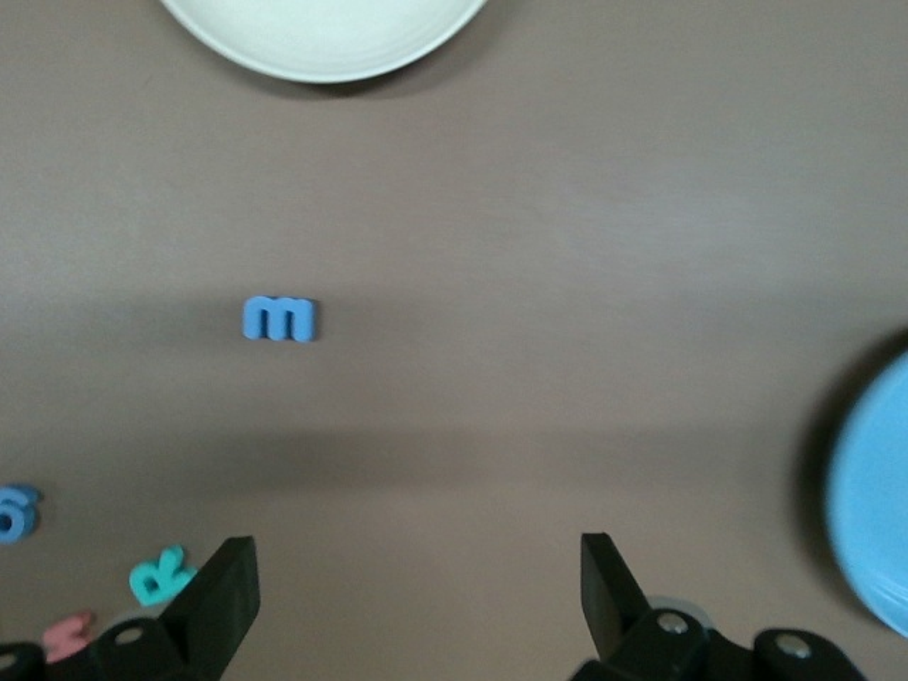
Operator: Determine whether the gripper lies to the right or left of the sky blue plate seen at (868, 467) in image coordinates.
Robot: left
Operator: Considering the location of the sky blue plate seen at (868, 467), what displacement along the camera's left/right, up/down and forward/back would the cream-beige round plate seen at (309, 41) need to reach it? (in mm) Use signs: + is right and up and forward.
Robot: [+313, -230, +26]
